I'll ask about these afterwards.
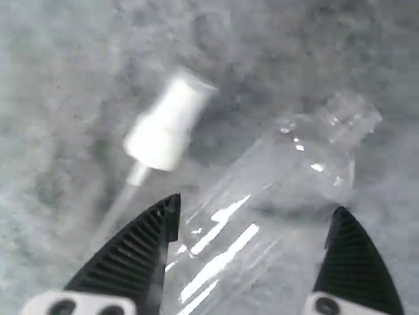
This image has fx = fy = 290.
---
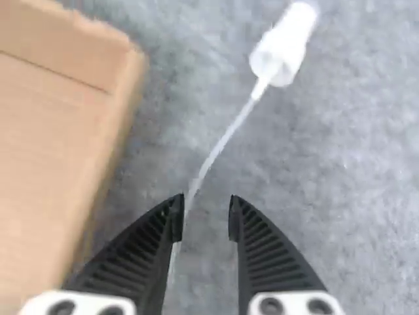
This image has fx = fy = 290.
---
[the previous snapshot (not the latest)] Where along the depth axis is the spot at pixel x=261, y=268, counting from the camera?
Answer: 15.3 centimetres
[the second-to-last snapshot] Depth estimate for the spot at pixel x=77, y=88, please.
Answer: 14.4 centimetres
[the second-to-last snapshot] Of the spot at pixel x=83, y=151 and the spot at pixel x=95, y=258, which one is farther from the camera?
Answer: The spot at pixel x=83, y=151
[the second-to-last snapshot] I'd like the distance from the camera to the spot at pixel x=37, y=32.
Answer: 14.1 centimetres
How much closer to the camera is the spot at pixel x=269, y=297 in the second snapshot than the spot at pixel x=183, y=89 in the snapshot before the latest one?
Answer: 5.7 centimetres
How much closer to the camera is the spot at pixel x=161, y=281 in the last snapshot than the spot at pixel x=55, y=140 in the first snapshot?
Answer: 5.6 centimetres
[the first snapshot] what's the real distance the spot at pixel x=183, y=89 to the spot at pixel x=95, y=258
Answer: 7.9 centimetres
